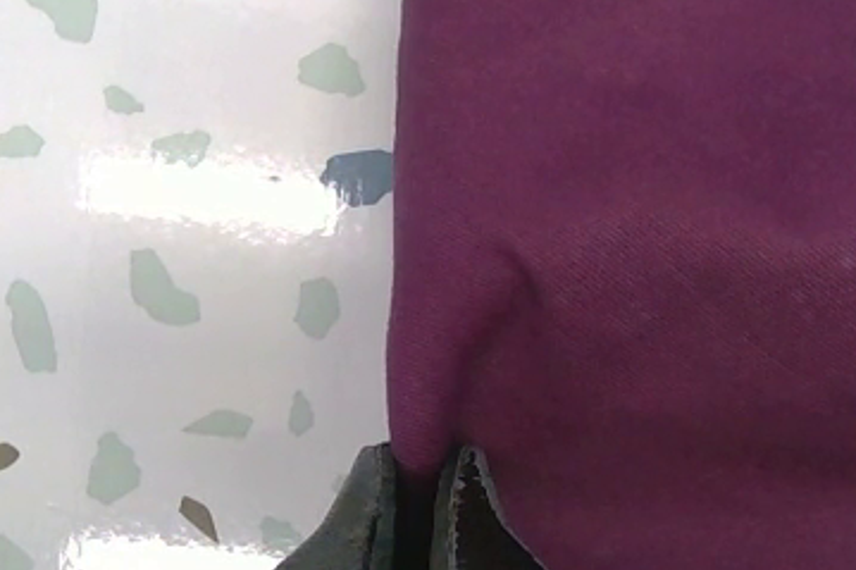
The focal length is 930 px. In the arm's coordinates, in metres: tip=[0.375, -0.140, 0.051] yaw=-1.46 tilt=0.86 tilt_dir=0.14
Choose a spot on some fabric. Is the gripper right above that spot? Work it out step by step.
Fabric: pixel (814, 285)
Where the gripper would land: (443, 439)
Offset right in the picture ≈ 0.068 m
Offset up in the picture ≈ 0.030 m
Picture right, in the arm's axes = (cos(yaw), sin(yaw)) = (cos(-1.46), sin(-1.46)) = (0.111, -0.994)
Picture up, in the arm's axes = (-sin(yaw), cos(yaw)) = (0.994, 0.111)
Move = offset right × picture right + offset up × picture up = 0.068 × (0.111, -0.994) + 0.030 × (0.994, 0.111) = (0.037, -0.064) m
New position = tip + move = (0.375, -0.140) + (0.037, -0.064) = (0.412, -0.204) m
Length of the move = √(0.037² + (-0.064)²) = 0.074 m
Lined up (within 0.02 m)? 0.074 ≥ 0.02, so no
